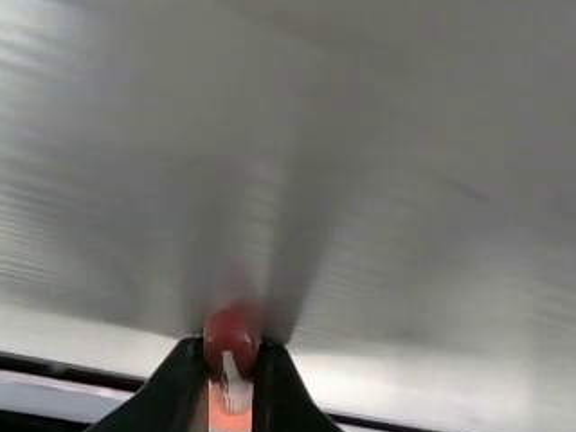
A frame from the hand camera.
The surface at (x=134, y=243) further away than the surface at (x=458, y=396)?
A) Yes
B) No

B) No

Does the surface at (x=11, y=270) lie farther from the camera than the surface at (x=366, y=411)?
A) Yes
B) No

B) No

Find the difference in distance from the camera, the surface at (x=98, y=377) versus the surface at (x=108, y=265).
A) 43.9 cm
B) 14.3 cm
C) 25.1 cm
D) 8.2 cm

B) 14.3 cm

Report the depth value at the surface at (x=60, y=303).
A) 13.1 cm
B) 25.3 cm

A) 13.1 cm

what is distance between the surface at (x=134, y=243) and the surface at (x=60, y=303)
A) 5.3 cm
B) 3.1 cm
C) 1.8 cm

A) 5.3 cm

